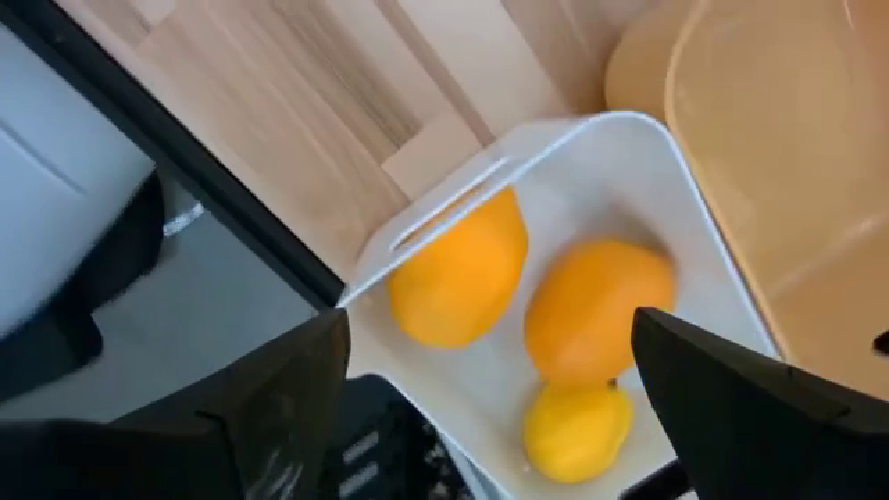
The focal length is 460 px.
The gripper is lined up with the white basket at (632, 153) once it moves six centimetres to the right and three centimetres up.
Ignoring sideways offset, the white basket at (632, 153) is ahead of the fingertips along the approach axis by eight centimetres.
